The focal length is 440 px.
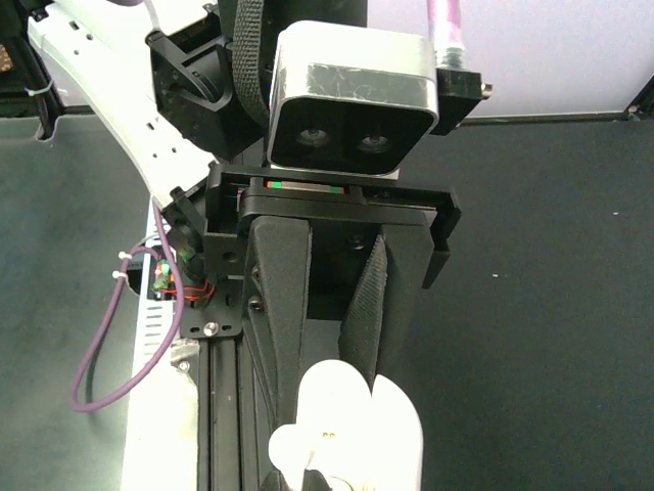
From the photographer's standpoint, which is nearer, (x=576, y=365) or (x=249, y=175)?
(x=249, y=175)

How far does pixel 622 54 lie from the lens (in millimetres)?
764

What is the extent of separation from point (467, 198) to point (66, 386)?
1.838 feet

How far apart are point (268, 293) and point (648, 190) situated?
2.436ft

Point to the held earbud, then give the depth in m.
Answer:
(305,448), 0.115 m

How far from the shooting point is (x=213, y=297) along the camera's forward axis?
1.649 feet

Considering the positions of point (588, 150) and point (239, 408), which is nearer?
point (239, 408)

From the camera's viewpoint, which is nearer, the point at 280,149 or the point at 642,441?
the point at 280,149

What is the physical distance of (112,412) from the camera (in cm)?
42.7

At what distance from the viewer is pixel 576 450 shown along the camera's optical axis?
1.538ft

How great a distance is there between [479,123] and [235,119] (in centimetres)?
60.9

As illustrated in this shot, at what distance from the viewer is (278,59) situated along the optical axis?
0.12m

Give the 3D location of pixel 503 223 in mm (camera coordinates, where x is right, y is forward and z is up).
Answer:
(239, 630, 30)

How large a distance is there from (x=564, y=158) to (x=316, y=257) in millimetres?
670

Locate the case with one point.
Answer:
(365, 414)

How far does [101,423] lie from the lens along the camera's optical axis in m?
0.42

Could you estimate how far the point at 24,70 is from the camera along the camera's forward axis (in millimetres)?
570

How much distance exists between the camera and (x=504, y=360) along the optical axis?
1.689ft

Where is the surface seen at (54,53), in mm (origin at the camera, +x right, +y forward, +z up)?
(-236, 360, 167)
